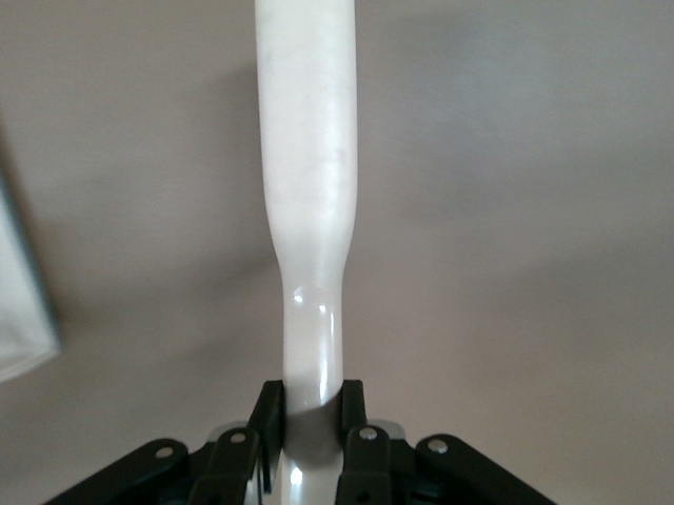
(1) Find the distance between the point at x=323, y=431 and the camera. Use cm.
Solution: 15.0 cm
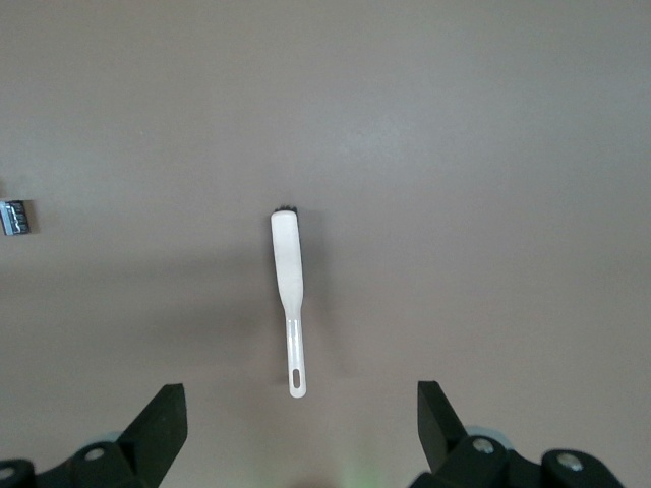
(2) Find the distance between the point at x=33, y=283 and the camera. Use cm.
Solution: 63.3 cm
